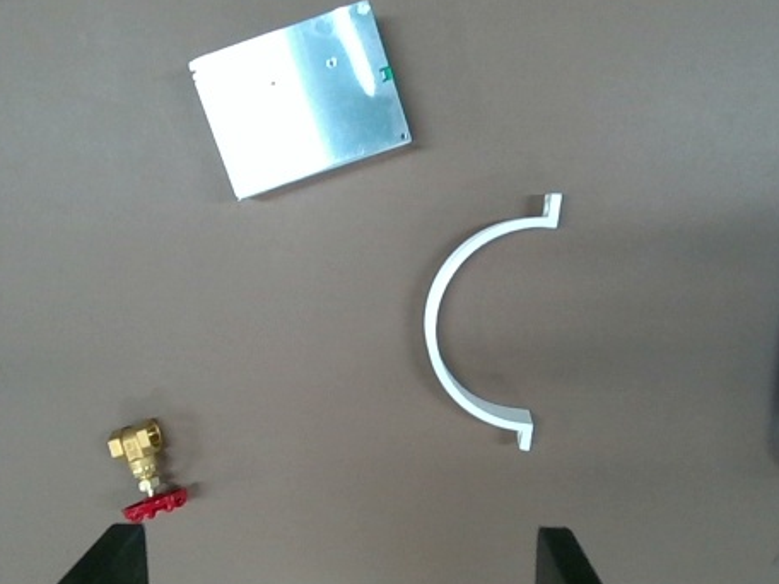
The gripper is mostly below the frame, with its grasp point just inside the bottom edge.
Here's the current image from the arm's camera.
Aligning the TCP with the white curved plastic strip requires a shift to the right.
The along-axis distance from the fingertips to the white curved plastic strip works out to 35.2 cm.
